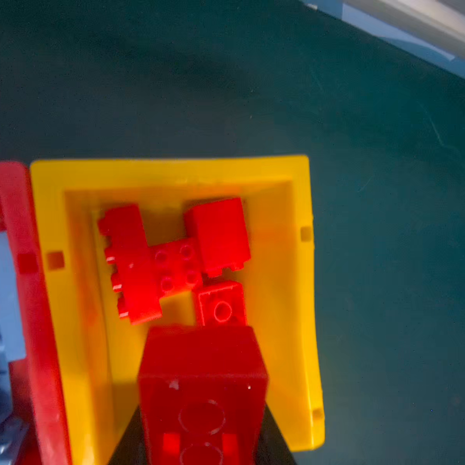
Q1. Is more or less of the yellow bin at (x=79, y=188) found on the photo's right half than on its left half?
A1. less

Q2. If you kept only the pixel columns with index above width / 2, would the part of the yellow bin at (x=79, y=188) still be visible?
A2. no

